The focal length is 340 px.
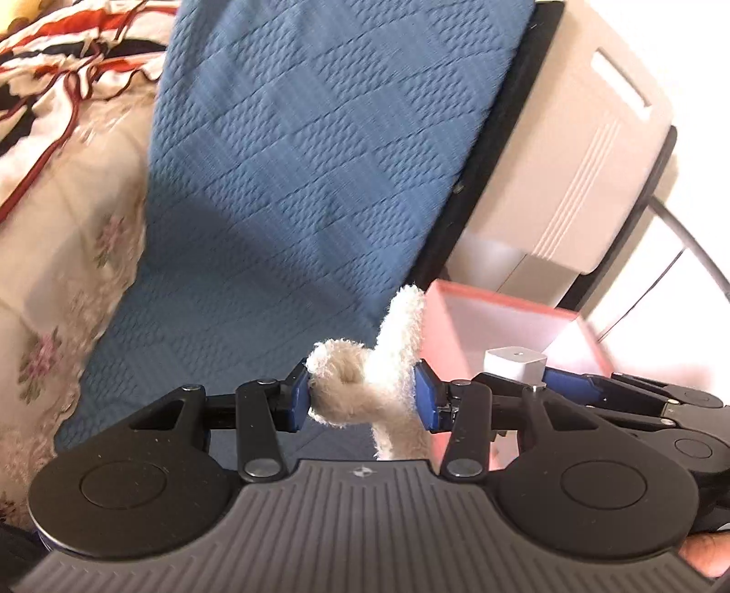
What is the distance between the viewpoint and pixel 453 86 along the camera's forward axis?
0.298 m

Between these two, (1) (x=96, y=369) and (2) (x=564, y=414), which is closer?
(2) (x=564, y=414)

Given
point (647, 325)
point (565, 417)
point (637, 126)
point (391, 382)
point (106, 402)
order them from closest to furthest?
1. point (565, 417)
2. point (391, 382)
3. point (106, 402)
4. point (637, 126)
5. point (647, 325)

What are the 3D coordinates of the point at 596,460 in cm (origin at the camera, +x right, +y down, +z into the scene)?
(4.9, 3.7, 5.3)

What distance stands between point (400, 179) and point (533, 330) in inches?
14.08

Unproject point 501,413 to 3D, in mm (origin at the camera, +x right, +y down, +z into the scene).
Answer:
(38, 36, 86)

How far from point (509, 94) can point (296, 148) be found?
24.8 cm

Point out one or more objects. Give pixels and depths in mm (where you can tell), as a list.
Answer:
- charger (513, 363)
- blue quilted cover (320, 160): 349 mm
- floral sheet (69, 251)
- pink box (502, 319): 492 mm
- fluffy cream plush toy (365, 379): 140 mm

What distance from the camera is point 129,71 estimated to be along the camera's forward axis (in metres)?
0.411

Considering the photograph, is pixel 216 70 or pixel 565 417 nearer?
pixel 565 417

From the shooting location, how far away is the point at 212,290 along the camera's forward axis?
40.7 cm

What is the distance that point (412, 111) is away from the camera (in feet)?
1.018

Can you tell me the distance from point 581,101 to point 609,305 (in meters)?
0.456

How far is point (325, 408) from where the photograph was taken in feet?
0.428

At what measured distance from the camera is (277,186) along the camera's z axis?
1.221ft

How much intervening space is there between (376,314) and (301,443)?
207 mm

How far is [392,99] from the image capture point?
30.4 centimetres

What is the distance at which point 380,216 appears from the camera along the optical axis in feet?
1.247
